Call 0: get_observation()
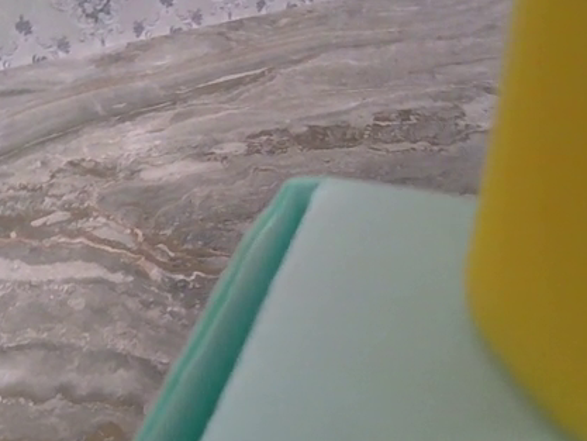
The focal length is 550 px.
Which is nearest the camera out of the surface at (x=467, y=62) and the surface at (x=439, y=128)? the surface at (x=439, y=128)
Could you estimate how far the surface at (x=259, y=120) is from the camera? 30.3 centimeters
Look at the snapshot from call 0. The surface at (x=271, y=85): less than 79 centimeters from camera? yes
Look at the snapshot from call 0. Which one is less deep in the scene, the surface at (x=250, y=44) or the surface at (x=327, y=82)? the surface at (x=327, y=82)
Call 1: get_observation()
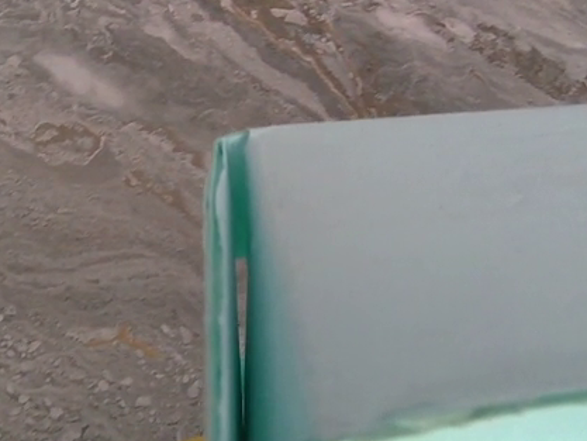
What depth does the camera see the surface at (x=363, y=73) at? 24.7 centimeters
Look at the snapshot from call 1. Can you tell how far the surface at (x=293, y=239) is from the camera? 7.7 centimeters
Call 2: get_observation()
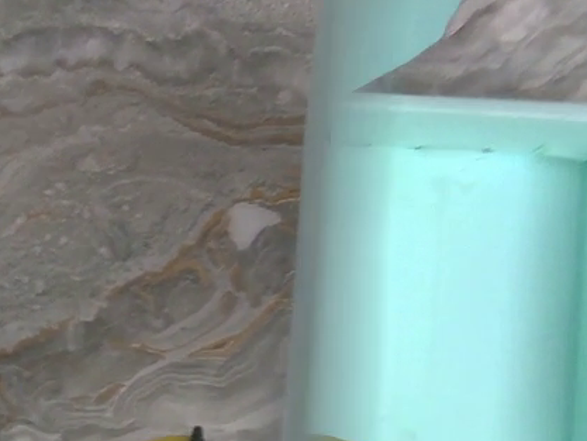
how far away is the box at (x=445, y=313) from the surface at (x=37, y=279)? 17.2 centimeters
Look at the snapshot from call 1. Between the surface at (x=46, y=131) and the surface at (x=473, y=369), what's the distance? 15.8 centimeters
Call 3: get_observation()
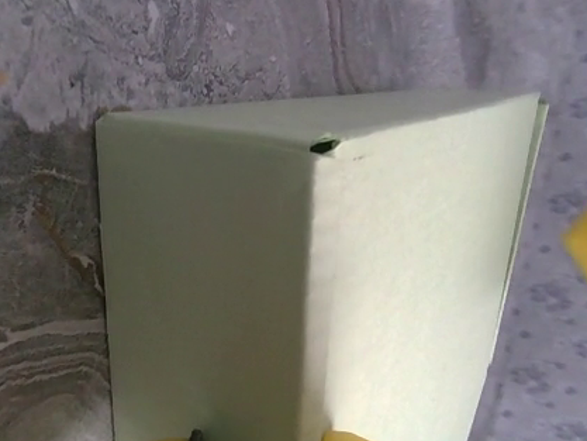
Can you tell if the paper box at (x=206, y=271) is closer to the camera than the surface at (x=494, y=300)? yes
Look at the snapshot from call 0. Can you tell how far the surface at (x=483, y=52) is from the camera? 38.4 centimeters
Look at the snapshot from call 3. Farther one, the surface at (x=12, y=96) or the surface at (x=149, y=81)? the surface at (x=149, y=81)
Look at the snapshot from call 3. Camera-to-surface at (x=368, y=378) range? 9.8 centimeters
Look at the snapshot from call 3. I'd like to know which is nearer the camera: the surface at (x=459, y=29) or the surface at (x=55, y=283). the surface at (x=55, y=283)
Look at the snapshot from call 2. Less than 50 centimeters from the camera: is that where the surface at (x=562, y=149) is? yes
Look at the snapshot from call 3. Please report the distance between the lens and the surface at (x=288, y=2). 13.0 centimeters
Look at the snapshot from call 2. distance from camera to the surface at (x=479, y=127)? 20.3 centimeters
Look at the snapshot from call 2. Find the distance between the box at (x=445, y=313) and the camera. 21.8 centimeters
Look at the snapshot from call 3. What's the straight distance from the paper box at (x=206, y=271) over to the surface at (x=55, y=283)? 2.6 centimeters
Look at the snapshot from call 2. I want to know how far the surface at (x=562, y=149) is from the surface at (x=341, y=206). 8.2 centimeters
